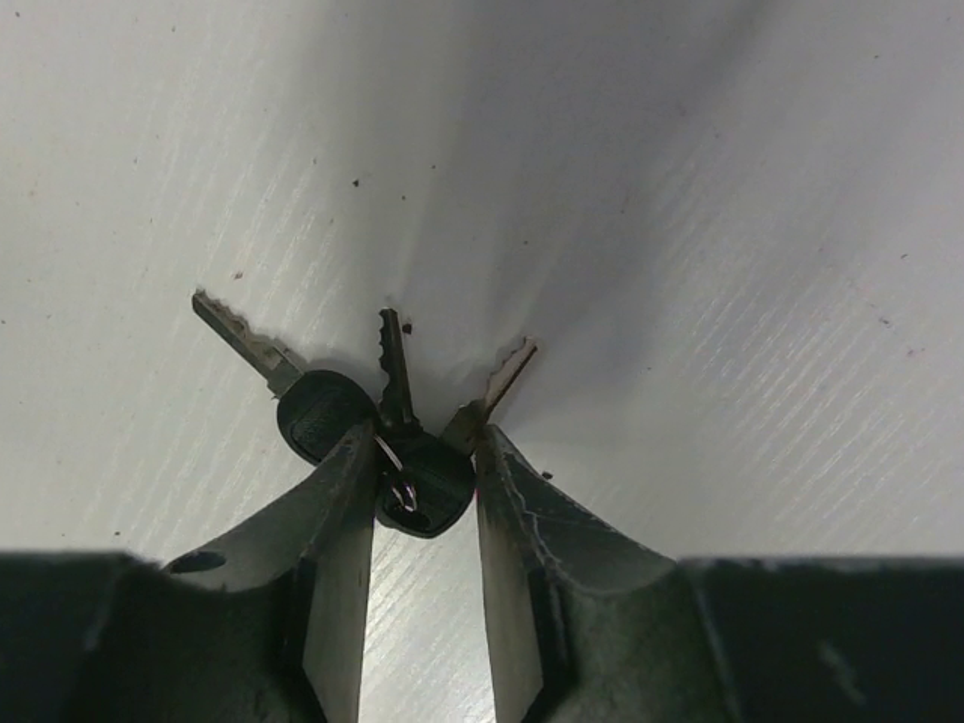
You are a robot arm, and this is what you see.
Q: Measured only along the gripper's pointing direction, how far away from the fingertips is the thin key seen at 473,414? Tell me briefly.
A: That'd be 6 mm.
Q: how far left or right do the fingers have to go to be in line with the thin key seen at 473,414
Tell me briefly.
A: Close to 11 mm to the right.
